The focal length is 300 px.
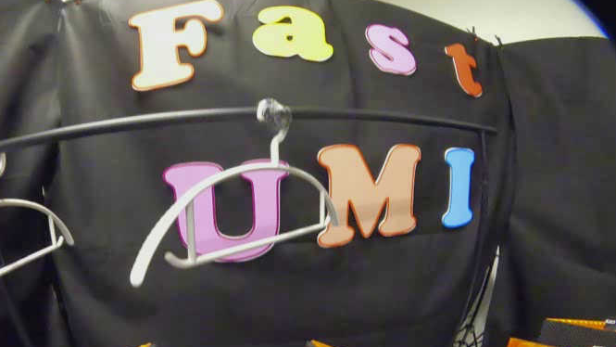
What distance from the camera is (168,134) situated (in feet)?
2.23

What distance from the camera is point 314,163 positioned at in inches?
30.19

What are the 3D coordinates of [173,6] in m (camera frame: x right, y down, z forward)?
(-0.338, -0.590, 0.690)

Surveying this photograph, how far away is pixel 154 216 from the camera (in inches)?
25.50

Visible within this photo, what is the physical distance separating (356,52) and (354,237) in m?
0.61

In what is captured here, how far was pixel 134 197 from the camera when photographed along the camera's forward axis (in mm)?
636

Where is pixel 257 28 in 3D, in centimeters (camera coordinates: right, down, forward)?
(-11.0, -47.5, 74.9)

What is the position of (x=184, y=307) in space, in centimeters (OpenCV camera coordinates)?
(-30.5, 38.9, 63.7)

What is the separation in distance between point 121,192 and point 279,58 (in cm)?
57.7

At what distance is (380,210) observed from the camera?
0.82 metres

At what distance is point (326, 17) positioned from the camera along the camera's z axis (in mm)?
820

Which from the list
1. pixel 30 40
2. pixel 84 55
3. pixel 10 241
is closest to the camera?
pixel 10 241

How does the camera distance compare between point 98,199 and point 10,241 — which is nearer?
point 10,241

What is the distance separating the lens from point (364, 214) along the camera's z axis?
0.80 metres

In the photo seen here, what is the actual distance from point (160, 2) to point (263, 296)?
1.02 meters

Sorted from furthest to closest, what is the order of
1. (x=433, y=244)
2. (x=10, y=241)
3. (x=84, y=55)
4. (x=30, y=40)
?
(x=433, y=244), (x=84, y=55), (x=30, y=40), (x=10, y=241)

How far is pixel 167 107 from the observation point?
0.67 meters

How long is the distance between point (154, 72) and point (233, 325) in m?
0.80

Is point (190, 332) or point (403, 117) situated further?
point (190, 332)

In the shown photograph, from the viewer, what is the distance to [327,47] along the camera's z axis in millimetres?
802

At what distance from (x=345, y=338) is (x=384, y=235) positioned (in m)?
0.37

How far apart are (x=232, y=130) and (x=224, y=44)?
0.917 feet
